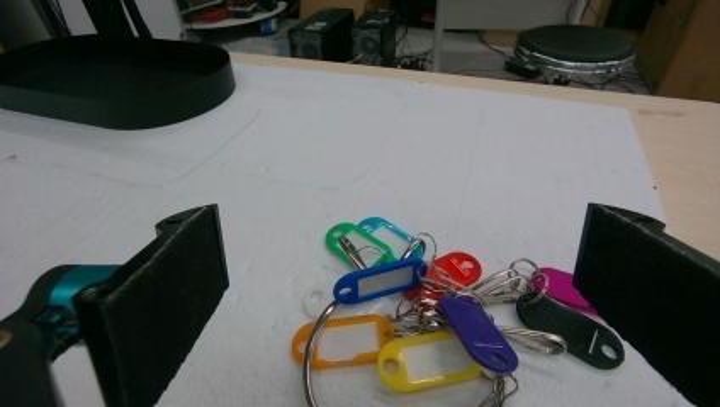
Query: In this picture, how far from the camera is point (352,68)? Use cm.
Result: 49.3 centimetres
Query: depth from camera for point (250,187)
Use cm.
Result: 27.0 centimetres
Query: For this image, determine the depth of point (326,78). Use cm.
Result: 41.6 centimetres
